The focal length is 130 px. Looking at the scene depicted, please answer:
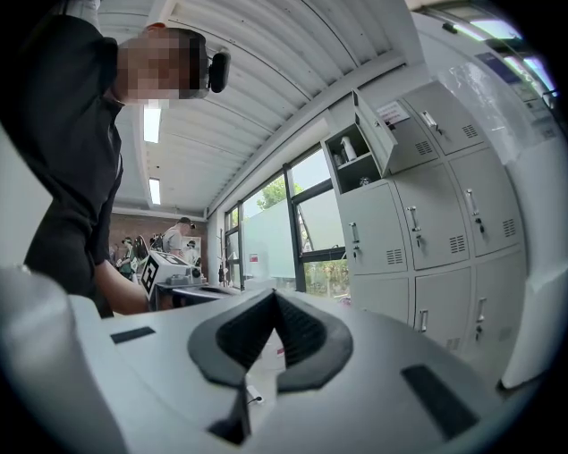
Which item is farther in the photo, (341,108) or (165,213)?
(165,213)

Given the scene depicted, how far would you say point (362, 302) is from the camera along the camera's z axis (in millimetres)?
594

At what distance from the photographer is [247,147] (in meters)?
2.05

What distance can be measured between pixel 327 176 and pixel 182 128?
2.18 metres

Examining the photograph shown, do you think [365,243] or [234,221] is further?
[234,221]

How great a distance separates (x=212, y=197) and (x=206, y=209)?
3.281 ft

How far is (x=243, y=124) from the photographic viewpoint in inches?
63.47

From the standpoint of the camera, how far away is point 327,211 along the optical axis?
5.547ft

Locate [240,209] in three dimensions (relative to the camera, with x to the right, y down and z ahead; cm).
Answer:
(-110.9, -44.2, 330.8)

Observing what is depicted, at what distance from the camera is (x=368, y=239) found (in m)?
0.62

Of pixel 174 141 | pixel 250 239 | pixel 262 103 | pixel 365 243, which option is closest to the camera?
pixel 365 243

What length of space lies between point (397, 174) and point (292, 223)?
1.48 metres

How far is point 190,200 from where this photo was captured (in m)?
3.44

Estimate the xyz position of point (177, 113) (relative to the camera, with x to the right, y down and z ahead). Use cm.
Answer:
(-137.7, -148.1, 114.8)

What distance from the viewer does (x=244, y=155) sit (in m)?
2.24

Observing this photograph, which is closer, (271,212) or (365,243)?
(365,243)

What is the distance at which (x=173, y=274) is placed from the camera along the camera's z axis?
176 mm

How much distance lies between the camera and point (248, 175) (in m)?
2.54

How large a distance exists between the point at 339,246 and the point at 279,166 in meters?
1.62

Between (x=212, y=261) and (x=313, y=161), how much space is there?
3.75 metres

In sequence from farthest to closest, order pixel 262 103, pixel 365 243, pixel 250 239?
pixel 250 239 → pixel 262 103 → pixel 365 243

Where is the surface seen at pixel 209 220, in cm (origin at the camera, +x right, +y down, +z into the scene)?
(-250.3, -22.1, 421.0)

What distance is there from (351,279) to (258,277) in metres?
1.21
